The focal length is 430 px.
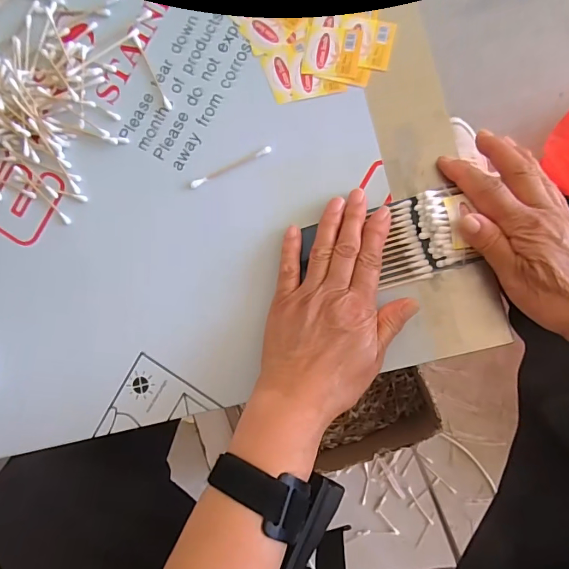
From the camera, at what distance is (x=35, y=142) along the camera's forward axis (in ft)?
1.224

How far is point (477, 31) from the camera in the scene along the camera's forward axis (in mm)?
799

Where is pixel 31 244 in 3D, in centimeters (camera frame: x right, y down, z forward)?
(-22.5, -3.5, 38.1)

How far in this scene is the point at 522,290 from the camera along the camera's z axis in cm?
28.4

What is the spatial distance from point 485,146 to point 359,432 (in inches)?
20.40

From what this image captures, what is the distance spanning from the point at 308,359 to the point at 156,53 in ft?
0.954

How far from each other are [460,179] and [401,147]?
0.177ft

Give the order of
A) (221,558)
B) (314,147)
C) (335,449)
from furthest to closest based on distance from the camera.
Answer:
(335,449), (314,147), (221,558)

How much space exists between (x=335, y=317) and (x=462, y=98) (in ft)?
2.354

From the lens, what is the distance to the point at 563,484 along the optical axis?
28.9 centimetres

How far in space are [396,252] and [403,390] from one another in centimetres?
45.0

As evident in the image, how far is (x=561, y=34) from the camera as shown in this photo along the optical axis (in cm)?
77.6

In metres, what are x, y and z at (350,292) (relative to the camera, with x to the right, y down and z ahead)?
(0.048, 0.006, 0.312)

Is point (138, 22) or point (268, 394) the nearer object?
point (268, 394)

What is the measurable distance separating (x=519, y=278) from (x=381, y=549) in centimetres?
64.0

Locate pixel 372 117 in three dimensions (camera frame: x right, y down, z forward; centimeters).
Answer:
(6.9, -13.3, 33.9)

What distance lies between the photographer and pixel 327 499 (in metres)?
0.297

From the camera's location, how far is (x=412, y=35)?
337 mm

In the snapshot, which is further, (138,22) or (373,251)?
(138,22)

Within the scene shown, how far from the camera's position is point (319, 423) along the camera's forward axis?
0.282m

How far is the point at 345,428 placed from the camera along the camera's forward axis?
0.707m

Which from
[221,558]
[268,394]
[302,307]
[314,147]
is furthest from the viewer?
[314,147]

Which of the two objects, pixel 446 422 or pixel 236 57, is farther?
pixel 446 422
